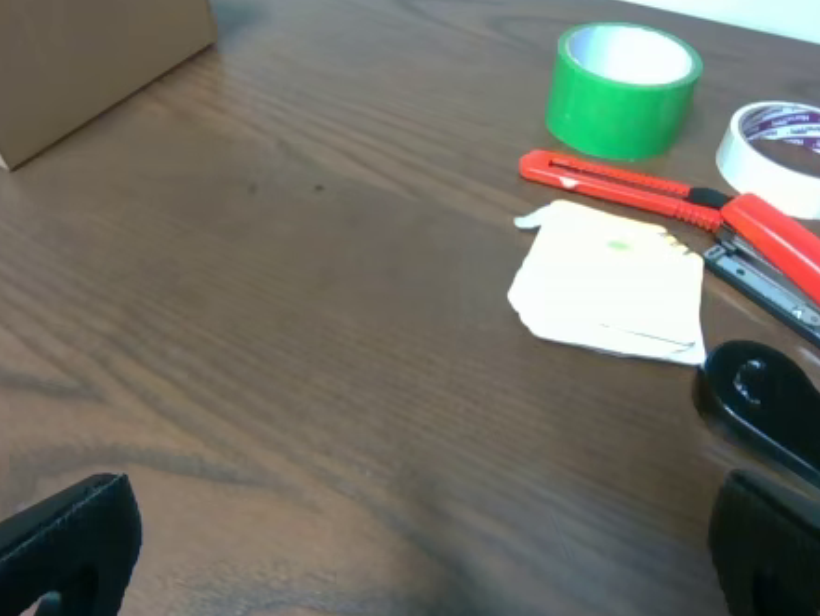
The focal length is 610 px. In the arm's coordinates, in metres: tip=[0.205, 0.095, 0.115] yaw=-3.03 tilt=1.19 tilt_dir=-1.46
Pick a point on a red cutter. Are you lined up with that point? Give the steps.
Red cutter: pixel (770, 259)
Where the gripper would land if lowered vertically: below the picture
Gap right in the picture ≈ 0.164 m
Gap up in the picture ≈ 0.168 m
Picture right, in the arm's axes = (cos(yaw), sin(yaw)) = (cos(-3.03), sin(-3.03)) = (-0.994, -0.111)
Picture up, in the arm's axes = (-sin(yaw), cos(yaw)) = (0.111, -0.994)
Move = gap right × picture right + gap up × picture up = 0.164 × (-0.994, -0.111) + 0.168 × (0.111, -0.994) = (-0.144, -0.185) m
New position = tip + move = (0.205, 0.095) + (-0.144, -0.185) = (0.061, -0.090) m
Distance to move = √((-0.144)² + (-0.185)²) = 0.234 m
Lined up (within 0.02 m)? 0.234 ≥ 0.02, so no
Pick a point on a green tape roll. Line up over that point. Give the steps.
Green tape roll: pixel (597, 92)
Where the gripper would land if lowered vertically: below the picture
Gap right in the picture ≈ 0.102 m
Gap up in the picture ≈ 0.290 m
Picture right, in the arm's axes = (cos(yaw), sin(yaw)) = (cos(-3.03), sin(-3.03)) = (-0.994, -0.111)
Picture up, in the arm's axes = (-sin(yaw), cos(yaw)) = (0.111, -0.994)
Move = gap right × picture right + gap up × picture up = 0.102 × (-0.994, -0.111) + 0.290 × (0.111, -0.994) = (-0.069, -0.300) m
New position = tip + move = (0.205, 0.095) + (-0.069, -0.300) = (0.136, -0.205) m
Distance to move = √((-0.069)² + (-0.300)²) = 0.308 m
Already lined up (within 0.02 m)? 0.308 ≥ 0.02, so no
